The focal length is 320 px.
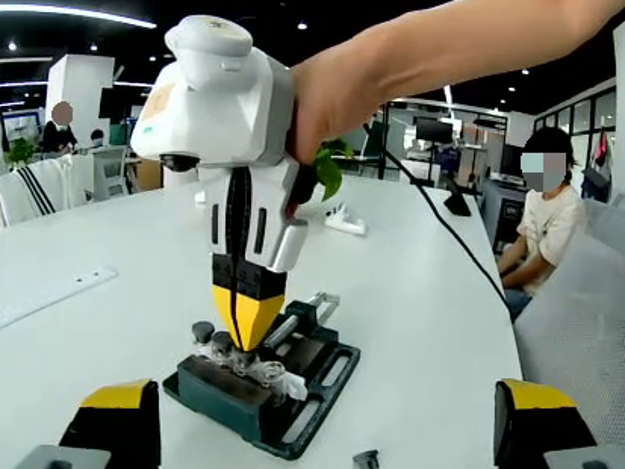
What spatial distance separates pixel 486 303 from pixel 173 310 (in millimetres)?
450

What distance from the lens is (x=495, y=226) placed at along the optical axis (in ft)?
7.914

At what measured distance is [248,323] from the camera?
197 mm

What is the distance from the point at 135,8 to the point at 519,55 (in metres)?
4.747

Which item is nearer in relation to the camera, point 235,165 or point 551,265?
point 235,165

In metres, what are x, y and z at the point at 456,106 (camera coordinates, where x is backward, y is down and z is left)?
(-5.061, -2.347, -2.578)

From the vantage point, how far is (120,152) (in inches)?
106.02

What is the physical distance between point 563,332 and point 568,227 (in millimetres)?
854

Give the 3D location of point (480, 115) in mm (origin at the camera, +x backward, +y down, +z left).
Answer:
(-5079, -2247, -3095)

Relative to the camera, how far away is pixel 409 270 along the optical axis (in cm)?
55.2

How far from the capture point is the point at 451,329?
0.367 metres

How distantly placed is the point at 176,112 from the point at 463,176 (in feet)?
15.999

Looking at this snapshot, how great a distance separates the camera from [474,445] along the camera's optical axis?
192 mm

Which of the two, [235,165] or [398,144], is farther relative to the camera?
[398,144]

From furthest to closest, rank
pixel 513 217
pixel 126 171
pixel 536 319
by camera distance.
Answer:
pixel 126 171
pixel 513 217
pixel 536 319

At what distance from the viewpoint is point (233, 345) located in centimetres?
22.2

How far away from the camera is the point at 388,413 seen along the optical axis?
235 millimetres

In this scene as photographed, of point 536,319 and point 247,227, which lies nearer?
point 247,227

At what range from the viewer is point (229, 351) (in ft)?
0.733

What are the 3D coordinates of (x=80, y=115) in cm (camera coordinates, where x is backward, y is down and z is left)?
(-422.8, -211.9, 404.0)

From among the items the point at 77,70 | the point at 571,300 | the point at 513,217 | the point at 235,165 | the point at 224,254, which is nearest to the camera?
the point at 235,165

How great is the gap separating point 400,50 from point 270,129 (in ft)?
0.286

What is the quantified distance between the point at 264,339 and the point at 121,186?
10.315ft
